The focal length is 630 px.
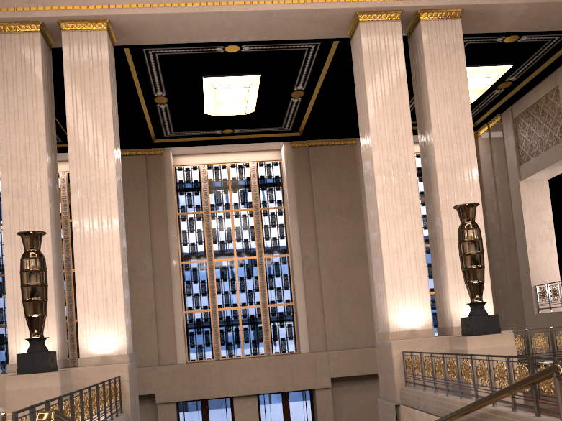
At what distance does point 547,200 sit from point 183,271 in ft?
30.9

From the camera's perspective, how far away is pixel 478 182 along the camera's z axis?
34.4ft

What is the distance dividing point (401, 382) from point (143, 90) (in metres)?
8.08

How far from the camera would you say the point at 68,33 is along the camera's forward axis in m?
10.3

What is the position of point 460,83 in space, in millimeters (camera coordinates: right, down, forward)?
(2972, -2077, 10799)

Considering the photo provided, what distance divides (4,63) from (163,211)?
7.05 metres

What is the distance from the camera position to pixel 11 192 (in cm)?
968

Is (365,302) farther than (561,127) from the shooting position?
Yes

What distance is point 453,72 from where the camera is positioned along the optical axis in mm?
10819

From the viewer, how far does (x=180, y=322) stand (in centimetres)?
1613

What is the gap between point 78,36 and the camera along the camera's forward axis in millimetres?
10294

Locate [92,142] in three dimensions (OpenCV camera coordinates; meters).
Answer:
(-2.91, -1.04, 9.96)

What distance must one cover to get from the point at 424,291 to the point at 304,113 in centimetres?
698

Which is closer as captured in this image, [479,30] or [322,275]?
[479,30]

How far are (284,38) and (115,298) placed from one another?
17.8ft

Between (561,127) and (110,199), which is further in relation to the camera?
(561,127)

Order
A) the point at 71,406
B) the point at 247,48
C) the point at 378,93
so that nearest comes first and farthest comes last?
the point at 71,406 < the point at 378,93 < the point at 247,48

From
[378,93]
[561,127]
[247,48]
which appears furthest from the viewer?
[561,127]

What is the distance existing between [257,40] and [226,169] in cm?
654

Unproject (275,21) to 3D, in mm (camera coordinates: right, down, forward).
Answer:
(-96, -3100, 10887)

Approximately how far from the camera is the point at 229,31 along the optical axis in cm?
1111

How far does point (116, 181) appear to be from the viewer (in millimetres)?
9928

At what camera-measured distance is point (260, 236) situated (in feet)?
57.0
